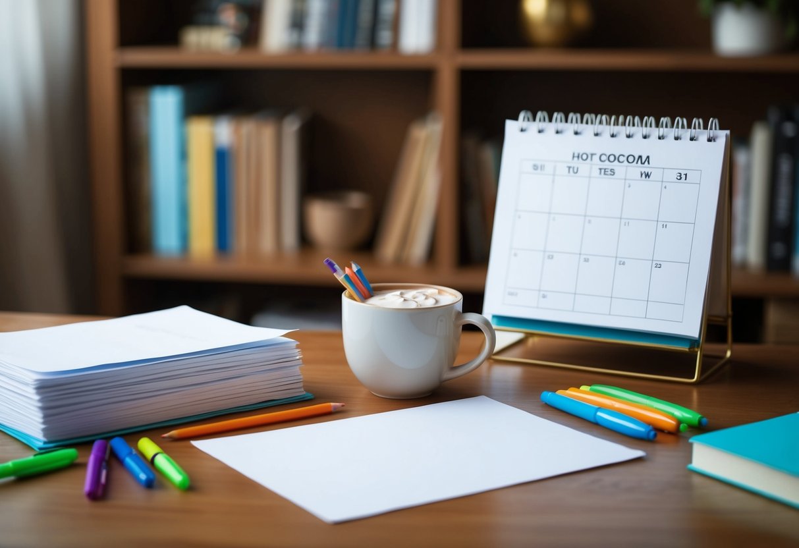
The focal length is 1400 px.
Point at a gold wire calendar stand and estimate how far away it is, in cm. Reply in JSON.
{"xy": [640, 352], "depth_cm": 124.8}
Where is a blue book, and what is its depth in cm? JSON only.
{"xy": [168, 170], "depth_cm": 204.7}
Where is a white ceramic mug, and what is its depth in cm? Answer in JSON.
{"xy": [408, 342], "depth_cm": 108.4}
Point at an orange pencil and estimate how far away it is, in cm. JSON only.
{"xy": [253, 421], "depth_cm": 105.0}
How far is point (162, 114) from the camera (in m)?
2.028
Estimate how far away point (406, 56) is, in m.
1.917
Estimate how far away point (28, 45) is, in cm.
195.2
